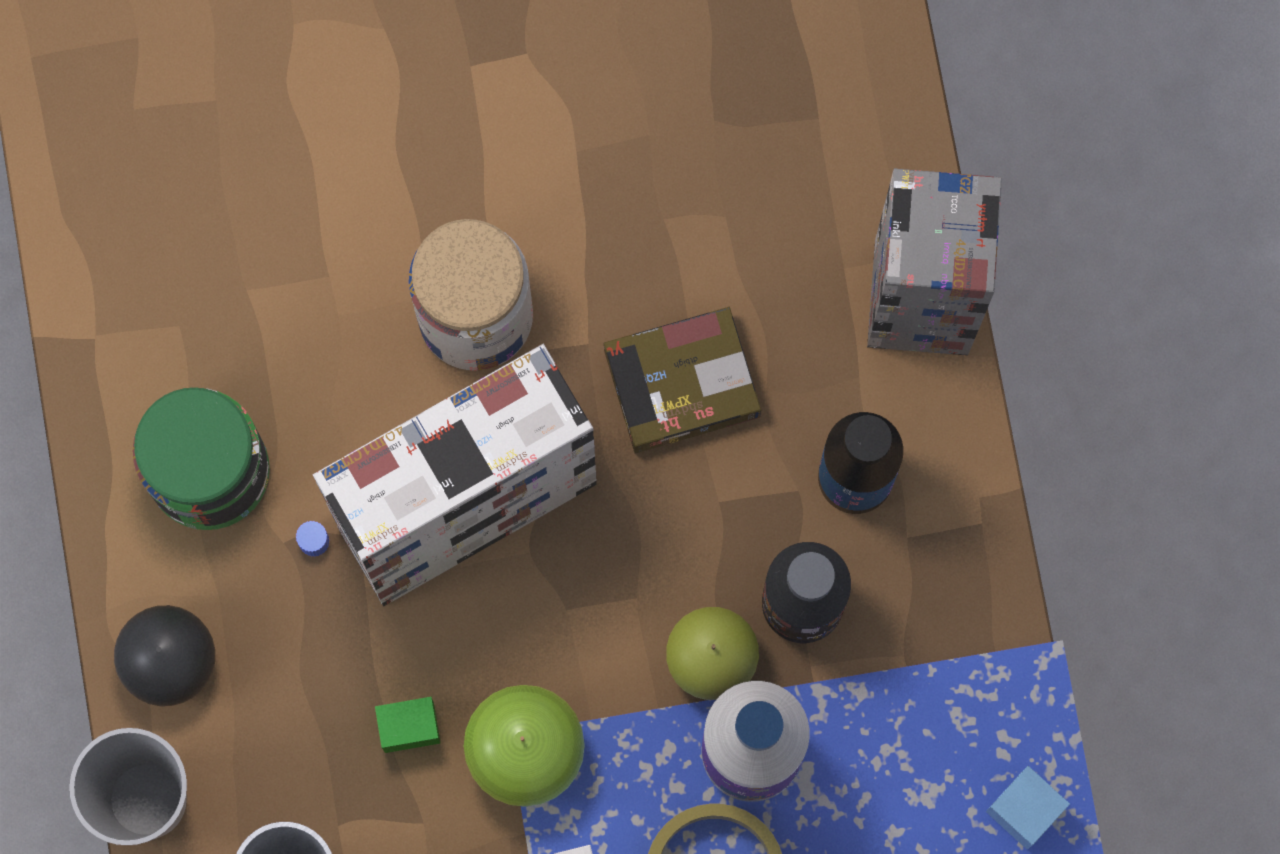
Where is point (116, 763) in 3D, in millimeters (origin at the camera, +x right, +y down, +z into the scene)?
(-344, 221, 2543)

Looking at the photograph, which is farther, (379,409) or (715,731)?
(379,409)

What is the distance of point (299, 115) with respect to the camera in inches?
104.68

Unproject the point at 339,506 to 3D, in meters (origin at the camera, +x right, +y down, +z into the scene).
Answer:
(-0.186, 0.049, 2.397)

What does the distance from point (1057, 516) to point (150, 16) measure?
1.127m

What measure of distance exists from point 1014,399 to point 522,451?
115.7 centimetres

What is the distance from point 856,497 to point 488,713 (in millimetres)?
280

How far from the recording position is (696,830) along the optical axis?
2.566 m

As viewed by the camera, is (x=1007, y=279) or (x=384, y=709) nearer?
(x=384, y=709)

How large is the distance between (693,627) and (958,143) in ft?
3.590

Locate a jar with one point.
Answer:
(471, 294)

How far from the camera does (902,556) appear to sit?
2603 millimetres

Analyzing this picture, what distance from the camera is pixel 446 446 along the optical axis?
2404mm

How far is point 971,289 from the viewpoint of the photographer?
95.82 inches

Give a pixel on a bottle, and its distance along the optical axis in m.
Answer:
(754, 741), 2.413 m

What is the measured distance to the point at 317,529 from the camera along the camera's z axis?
8.475 feet

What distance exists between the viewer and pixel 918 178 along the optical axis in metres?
2.447

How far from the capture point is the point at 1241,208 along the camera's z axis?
351.8 cm
